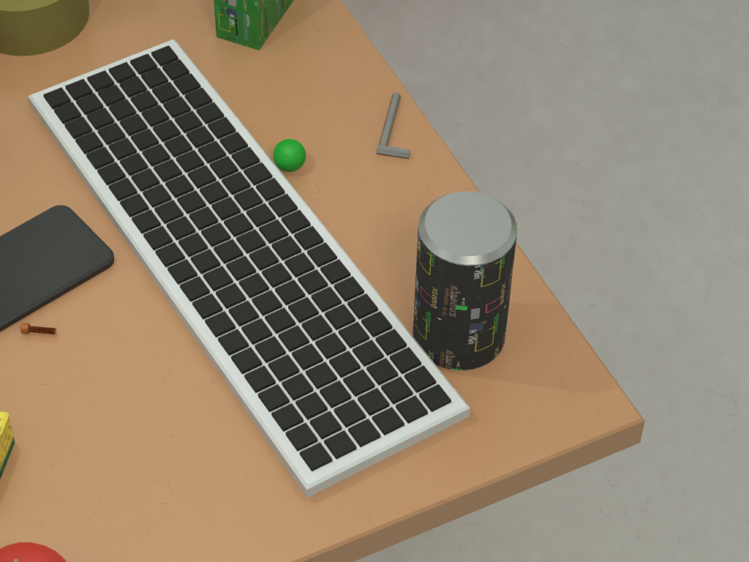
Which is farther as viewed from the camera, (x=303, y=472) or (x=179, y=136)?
(x=179, y=136)

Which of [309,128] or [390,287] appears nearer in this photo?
[390,287]

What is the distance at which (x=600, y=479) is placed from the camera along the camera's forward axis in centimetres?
224.6

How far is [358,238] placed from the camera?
140.2 cm

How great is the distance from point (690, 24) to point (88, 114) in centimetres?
150.8

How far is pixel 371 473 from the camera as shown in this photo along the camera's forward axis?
4.149 ft

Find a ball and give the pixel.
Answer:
(289, 155)

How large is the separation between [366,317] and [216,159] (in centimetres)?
19.2

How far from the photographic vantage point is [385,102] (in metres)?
1.495

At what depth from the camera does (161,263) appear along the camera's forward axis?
1.364 meters

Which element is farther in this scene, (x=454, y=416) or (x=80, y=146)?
(x=80, y=146)

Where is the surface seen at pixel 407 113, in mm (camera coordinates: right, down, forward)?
(26, -133, 1488)

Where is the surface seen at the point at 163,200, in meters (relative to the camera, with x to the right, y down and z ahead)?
(-0.158, -0.060, 1.400)

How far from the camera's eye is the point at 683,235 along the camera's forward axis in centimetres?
250.2

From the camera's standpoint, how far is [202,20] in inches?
61.23

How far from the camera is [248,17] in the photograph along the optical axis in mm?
1509

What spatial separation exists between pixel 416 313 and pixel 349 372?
0.062 m

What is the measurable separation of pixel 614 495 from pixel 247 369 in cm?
102.3

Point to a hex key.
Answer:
(388, 132)
